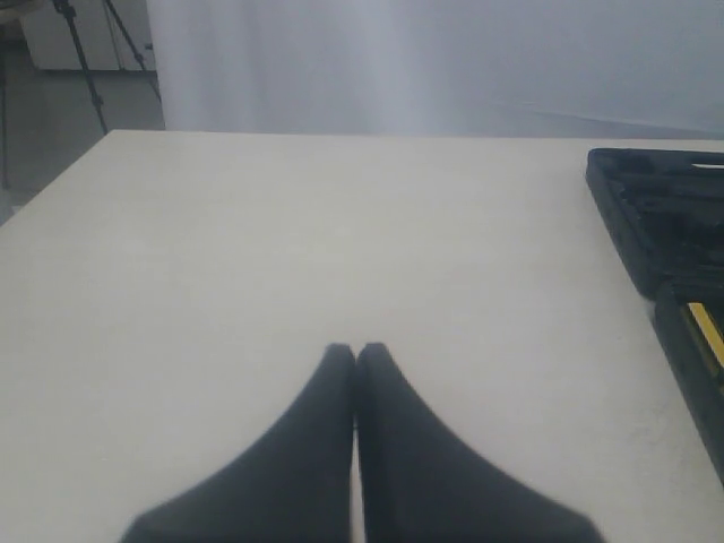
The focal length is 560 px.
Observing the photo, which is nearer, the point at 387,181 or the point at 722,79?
the point at 387,181

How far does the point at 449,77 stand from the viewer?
0.84m

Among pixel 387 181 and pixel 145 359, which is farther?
pixel 387 181

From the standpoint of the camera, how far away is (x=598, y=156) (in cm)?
54.1

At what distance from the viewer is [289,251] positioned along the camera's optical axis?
0.47 metres

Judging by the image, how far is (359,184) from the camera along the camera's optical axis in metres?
0.57

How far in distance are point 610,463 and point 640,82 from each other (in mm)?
697

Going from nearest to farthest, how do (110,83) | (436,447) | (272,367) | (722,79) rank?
(436,447), (272,367), (722,79), (110,83)

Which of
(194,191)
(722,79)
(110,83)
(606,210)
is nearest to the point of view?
(606,210)

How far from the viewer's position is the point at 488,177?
0.58m

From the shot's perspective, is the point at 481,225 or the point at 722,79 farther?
the point at 722,79

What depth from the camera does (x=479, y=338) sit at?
1.233 ft

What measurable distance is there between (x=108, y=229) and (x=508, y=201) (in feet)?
1.22

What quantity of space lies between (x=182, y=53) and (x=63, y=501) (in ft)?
2.37

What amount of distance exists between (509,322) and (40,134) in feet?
9.49

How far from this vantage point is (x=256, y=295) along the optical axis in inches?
16.53

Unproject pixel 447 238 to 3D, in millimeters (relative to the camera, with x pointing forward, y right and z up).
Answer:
(482, 76, 7)

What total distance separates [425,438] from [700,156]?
0.58m

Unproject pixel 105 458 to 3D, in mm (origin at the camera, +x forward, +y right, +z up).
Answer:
(308, -139, -116)

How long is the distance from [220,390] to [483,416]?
0.521 ft

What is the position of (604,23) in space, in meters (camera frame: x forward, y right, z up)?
(0.788, 0.343, 0.313)

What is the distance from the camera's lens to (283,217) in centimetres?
51.5

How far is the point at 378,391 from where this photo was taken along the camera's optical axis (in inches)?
3.58
